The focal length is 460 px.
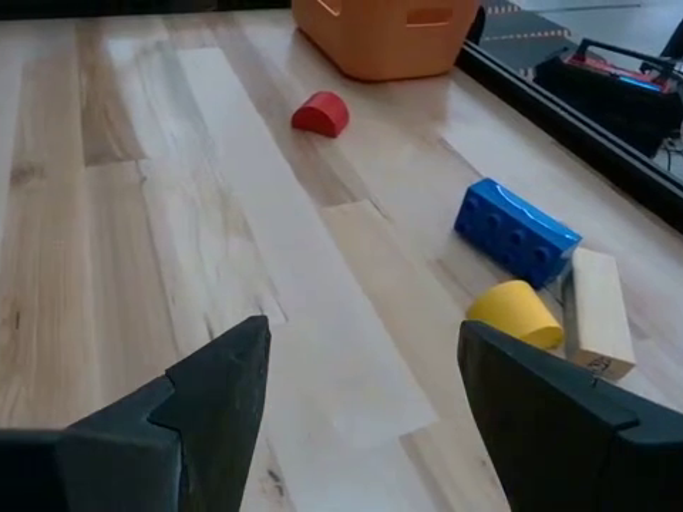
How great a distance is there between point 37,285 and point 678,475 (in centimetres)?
25.8

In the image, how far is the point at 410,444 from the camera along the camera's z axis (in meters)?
0.189

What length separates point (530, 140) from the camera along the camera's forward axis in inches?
15.16

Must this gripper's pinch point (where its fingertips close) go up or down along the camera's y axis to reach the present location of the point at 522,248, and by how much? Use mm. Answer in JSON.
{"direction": "up", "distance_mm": 24}

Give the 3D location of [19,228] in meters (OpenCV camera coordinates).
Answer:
(-0.181, -0.016, 0.252)

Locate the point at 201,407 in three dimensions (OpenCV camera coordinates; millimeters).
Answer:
(-20, 21, 64)

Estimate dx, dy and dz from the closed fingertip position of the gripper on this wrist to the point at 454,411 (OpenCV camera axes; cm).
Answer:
(4.2, 4.8, 9.3)

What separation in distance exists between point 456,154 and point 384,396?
217 millimetres

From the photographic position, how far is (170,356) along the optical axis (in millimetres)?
205

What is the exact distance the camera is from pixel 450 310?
244 mm

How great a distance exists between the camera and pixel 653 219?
0.323m

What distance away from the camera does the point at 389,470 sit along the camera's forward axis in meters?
0.181

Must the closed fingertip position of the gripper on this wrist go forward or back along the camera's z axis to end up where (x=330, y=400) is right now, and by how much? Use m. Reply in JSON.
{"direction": "forward", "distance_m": 0.090}

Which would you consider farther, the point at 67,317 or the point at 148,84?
the point at 148,84

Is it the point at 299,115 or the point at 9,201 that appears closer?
the point at 9,201

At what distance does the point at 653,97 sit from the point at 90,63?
1.907m

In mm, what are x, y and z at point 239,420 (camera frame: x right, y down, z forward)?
(-18, 29, 81)

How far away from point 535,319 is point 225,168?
0.213 m

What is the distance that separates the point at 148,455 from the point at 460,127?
0.382 meters

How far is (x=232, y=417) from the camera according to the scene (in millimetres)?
77

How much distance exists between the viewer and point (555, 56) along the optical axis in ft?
6.023

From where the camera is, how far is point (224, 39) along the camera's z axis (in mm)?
476

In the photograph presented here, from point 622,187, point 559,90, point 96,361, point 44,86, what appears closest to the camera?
point 96,361

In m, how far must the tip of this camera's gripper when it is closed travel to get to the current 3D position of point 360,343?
0.115

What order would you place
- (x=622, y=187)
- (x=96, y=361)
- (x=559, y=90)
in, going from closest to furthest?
(x=96, y=361)
(x=622, y=187)
(x=559, y=90)

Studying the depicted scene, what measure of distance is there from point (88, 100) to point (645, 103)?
193.4 cm
